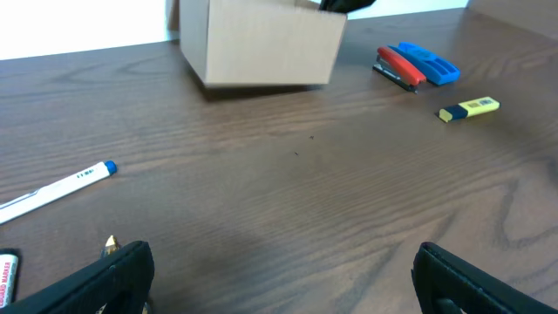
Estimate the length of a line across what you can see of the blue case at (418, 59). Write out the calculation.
True size ~ 12.6 cm
Edge pixels: (393, 46), (455, 80)
Apparent size = sqrt((455 - 393)**2 + (80 - 46)**2) = 71 px
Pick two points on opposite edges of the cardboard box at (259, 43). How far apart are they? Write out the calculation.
True size ~ 23.0 cm
Edge pixels: (180, 43), (339, 43)
Apparent size = 339 - 180 = 159 px
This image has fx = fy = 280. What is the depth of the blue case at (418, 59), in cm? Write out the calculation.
Distance from the camera = focal length * true size / apparent size = 280 * 12.6 / 71 = 49.7 cm
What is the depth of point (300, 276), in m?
0.23
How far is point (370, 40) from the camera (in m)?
0.62
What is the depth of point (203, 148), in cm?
33.6
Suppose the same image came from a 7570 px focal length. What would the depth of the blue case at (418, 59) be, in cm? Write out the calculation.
Distance from the camera = focal length * true size / apparent size = 7570 * 12.6 / 71 = 1343.4 cm
